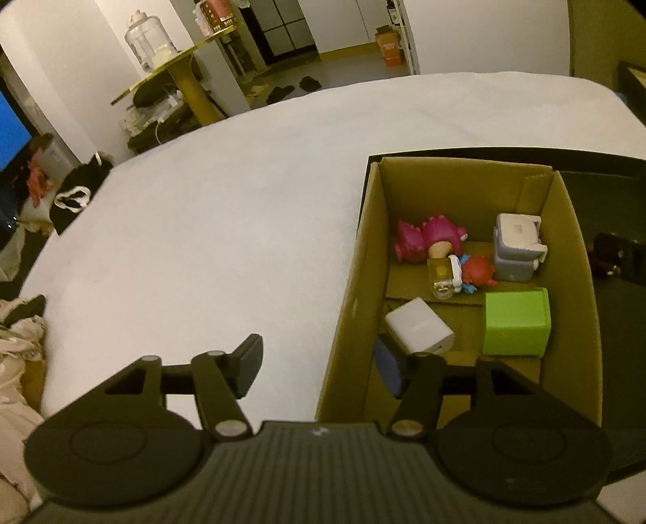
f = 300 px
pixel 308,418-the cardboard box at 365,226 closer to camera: the cardboard box at 365,226
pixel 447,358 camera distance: 7.9 in
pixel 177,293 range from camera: 14.2 in
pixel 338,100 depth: 21.7 in
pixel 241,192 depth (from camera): 17.6 in
